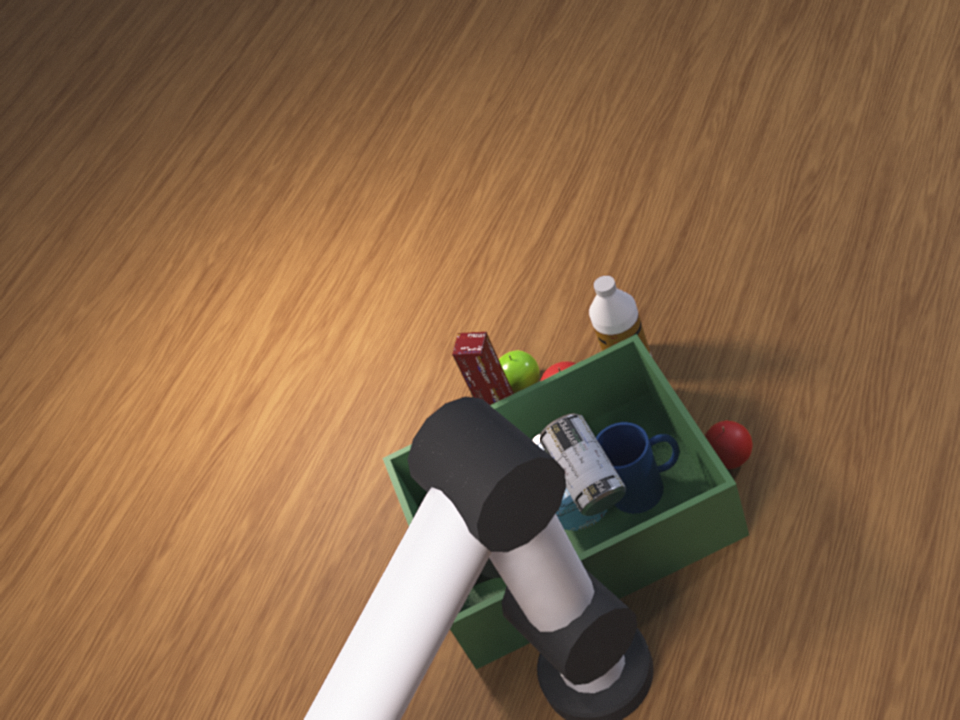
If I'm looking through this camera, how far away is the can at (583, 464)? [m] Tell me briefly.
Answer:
In camera coordinates, the can at (583, 464) has a depth of 1.56 meters.
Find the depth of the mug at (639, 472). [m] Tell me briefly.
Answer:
In camera coordinates, the mug at (639, 472) has a depth of 1.61 meters.
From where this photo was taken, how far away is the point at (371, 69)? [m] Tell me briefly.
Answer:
The estimated depth of the point at (371, 69) from the camera is 2.61 meters.
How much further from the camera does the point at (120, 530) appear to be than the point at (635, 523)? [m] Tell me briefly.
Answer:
The point at (120, 530) sits deeper in the scene than the point at (635, 523), by 0.29 meters.
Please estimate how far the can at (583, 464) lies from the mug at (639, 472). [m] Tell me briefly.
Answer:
The distance of the can at (583, 464) from the mug at (639, 472) is about 0.10 meters.
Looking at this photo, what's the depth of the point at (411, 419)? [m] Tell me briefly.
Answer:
Measured from the camera, the point at (411, 419) is 1.92 meters away.
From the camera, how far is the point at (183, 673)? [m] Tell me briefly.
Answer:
The camera is separated from the point at (183, 673) by 1.73 meters.
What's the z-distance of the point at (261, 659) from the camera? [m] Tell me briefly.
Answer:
The point at (261, 659) appears at a camera distance of 1.71 meters.
